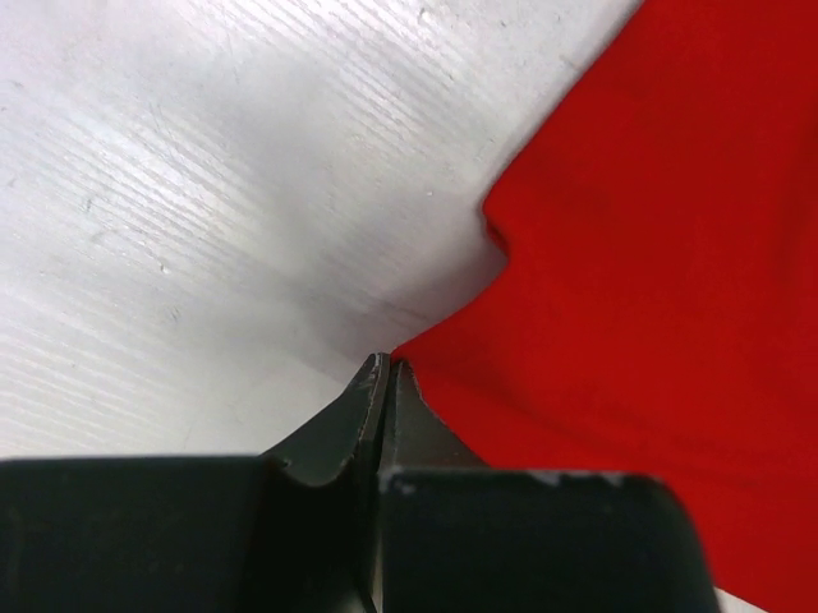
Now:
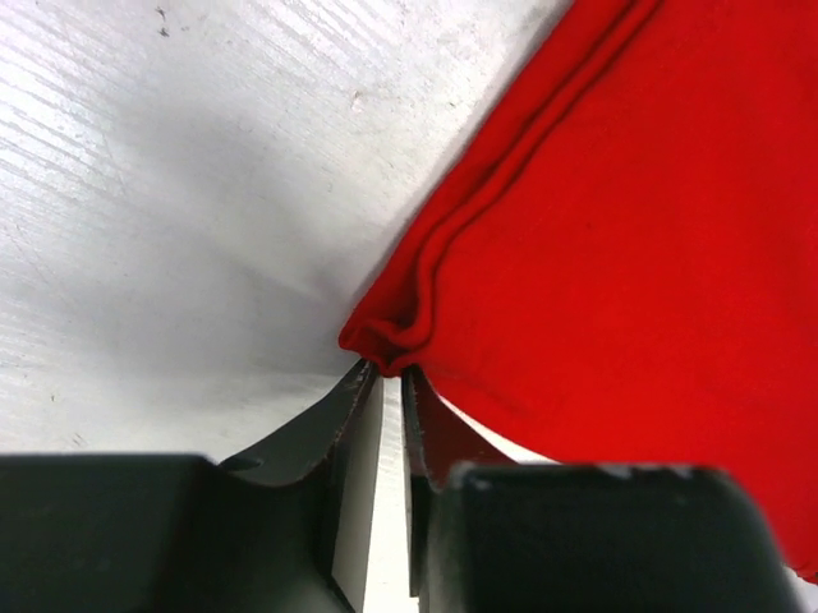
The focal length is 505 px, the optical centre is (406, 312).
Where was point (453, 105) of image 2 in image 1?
[503, 25]
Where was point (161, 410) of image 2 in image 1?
[244, 296]
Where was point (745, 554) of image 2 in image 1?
on the gripper
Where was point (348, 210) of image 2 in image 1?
[412, 116]
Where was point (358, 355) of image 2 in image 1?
moved
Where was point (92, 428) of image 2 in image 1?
[188, 305]
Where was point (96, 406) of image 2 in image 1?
[193, 283]
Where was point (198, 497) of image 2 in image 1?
on the gripper
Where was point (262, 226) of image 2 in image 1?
[340, 124]
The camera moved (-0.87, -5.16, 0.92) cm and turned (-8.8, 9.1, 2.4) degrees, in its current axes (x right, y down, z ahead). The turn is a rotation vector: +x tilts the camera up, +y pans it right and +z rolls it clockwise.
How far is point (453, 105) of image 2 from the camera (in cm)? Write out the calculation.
Match in image 1: (503, 25)
Lens distortion: small
Corrected for the turn = (503, 25) rotated by (8.8, -9.1, -2.4) degrees = (413, -85)
Parallax in y = -85 - 105 = -190 px
Pixels from centre = -85 - 312 = -397 px
Depth = (focal length × move down - pixels from centre × move ahead) / parallax = (505 × (-5.16) - (-397) × 0.92) / (-190) = (-2605.8 - (-365.24)) / (-190) = -2240.56 / (-190) = 11.8 cm
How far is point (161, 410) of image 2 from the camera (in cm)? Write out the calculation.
Match in image 1: (244, 296)
Lens distortion: small
Corrected for the turn = (244, 296) rotated by (8.8, -9.1, -2.4) degrees = (144, 223)
Parallax in y = 223 - 410 = -187 px
Pixels from centre = 223 - 312 = -89 px
Depth = (focal length × move down - pixels from centre × move ahead) / parallax = (505 × (-5.16) - (-89) × 0.92) / (-187) = (-2605.8 - (-81.88)) / (-187) = -2523.92 / (-187) = 13.5 cm
